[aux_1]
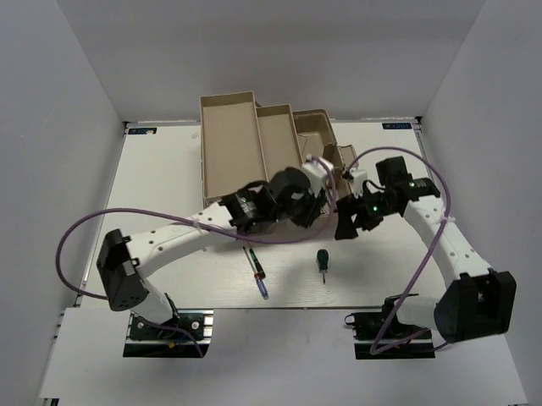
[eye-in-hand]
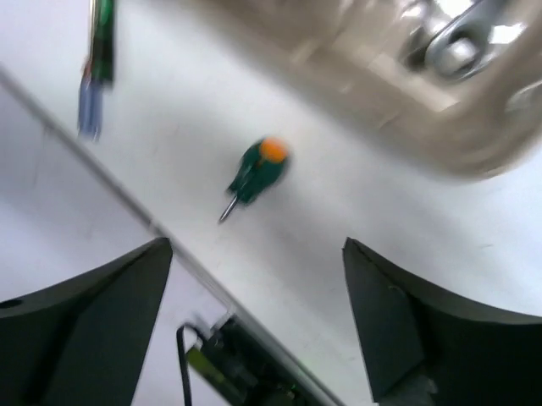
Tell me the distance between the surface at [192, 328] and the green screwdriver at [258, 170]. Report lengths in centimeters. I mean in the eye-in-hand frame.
22.2
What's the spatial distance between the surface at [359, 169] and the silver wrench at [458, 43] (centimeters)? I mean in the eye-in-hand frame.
10.2
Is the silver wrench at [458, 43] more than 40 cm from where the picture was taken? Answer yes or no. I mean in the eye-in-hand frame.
No.
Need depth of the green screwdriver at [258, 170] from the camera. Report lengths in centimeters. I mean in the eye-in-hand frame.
26.0
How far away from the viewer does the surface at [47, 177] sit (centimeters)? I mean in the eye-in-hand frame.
40.3
